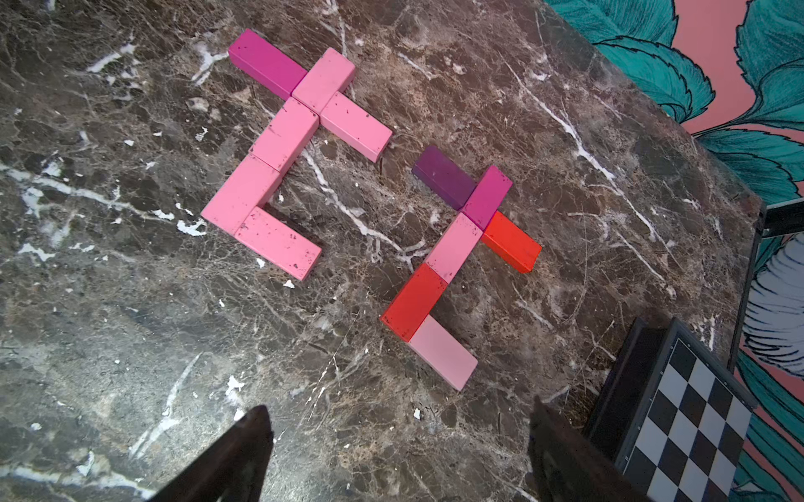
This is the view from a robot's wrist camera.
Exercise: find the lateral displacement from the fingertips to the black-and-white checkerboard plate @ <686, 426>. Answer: 27.3 cm right.
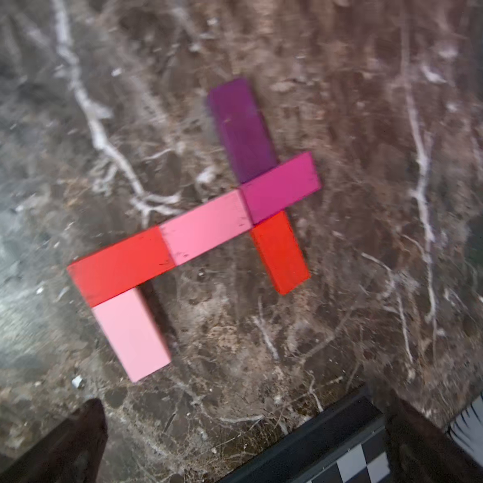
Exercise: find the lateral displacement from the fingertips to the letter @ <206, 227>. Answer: 2.8 cm left.
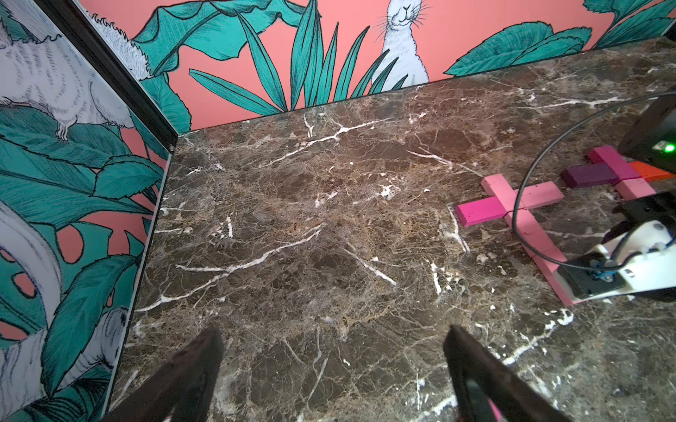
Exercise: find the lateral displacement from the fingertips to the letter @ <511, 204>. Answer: 26.1 cm right.
